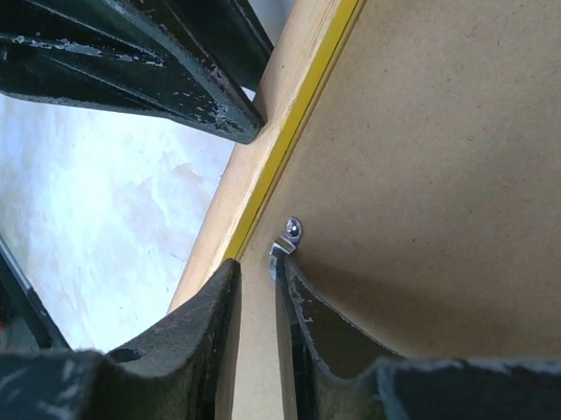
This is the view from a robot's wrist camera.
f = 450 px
How far apart, point to point, are the small metal clip at 284,240 and the spot at pixel 122,316?
Answer:
Going straight from the small metal clip at 284,240 to the spot at pixel 122,316 covers 145 mm.
More than 140 mm between the camera and the spot at pixel 157,3? True or false?
Answer:
false
How far away does the spot at pixel 340,285 sit from the point where this was shot?
Answer:
The range from the camera to the spot at pixel 340,285 is 141 mm.
